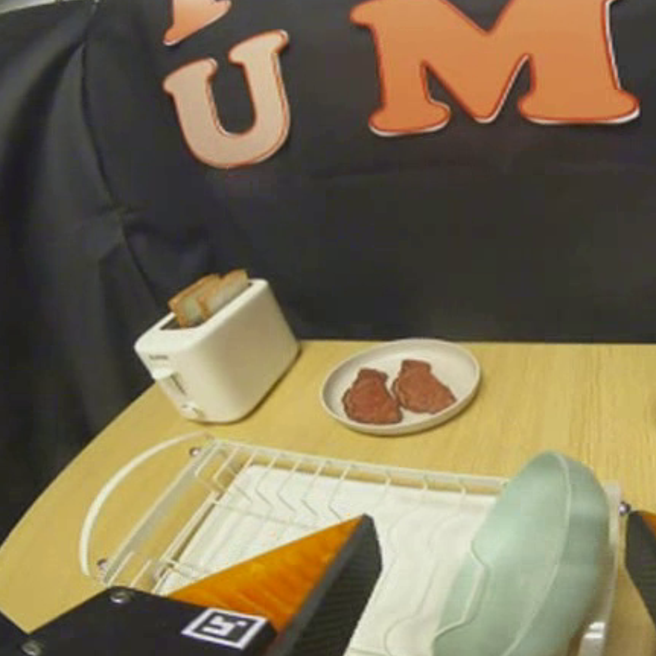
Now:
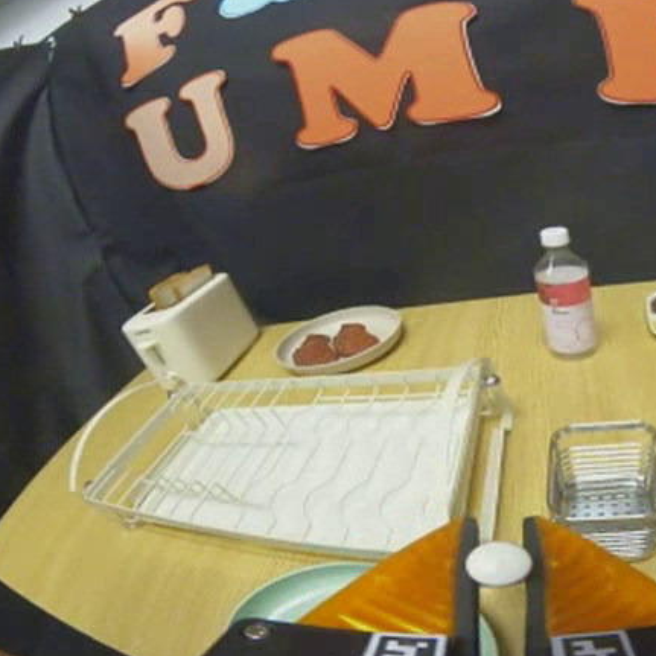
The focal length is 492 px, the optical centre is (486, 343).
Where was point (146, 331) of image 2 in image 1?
[165, 356]
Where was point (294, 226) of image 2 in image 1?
[355, 227]
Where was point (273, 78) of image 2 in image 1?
[348, 45]
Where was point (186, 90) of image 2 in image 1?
[238, 52]
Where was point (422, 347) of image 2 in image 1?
[504, 409]
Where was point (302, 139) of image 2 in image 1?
[377, 122]
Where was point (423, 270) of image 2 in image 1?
[504, 297]
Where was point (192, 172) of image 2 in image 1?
[236, 149]
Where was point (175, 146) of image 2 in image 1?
[219, 117]
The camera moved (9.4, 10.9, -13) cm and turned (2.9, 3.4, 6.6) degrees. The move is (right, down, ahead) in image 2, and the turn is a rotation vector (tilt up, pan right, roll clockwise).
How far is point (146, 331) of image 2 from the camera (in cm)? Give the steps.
Match in image 1: (165, 356)
Lens distortion: too large to triangulate
Depth ~ 61.8 cm
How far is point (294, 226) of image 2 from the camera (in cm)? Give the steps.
Match in image 1: (355, 227)
Lens distortion: too large to triangulate
Depth ~ 83.1 cm
